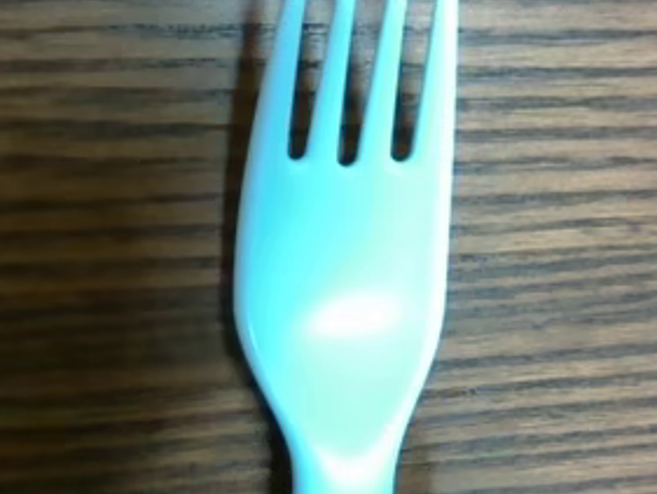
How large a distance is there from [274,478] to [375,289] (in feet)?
0.10

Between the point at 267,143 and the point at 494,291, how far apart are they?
0.117ft

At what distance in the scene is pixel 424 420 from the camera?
0.330 ft

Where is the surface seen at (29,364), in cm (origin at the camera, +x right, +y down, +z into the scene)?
(-3.6, 1.4, 8.8)

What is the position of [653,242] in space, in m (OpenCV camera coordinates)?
(0.041, 0.000, 0.104)

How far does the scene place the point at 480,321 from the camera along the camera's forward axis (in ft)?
0.33

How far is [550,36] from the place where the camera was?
0.10 m

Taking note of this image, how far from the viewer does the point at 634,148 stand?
0.334ft

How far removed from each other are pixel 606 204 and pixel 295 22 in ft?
0.15

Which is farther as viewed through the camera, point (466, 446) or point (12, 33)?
point (466, 446)

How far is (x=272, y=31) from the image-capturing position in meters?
0.09

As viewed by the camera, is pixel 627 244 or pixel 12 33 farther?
pixel 627 244

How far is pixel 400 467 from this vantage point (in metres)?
0.10

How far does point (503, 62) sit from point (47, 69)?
5.4 cm

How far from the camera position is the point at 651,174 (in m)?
0.10

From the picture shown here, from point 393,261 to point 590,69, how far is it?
35 millimetres

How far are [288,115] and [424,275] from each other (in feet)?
0.08

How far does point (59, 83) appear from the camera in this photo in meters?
0.08

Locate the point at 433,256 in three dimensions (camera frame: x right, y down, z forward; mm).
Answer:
(12, 1, 90)

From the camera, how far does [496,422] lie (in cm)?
10.3
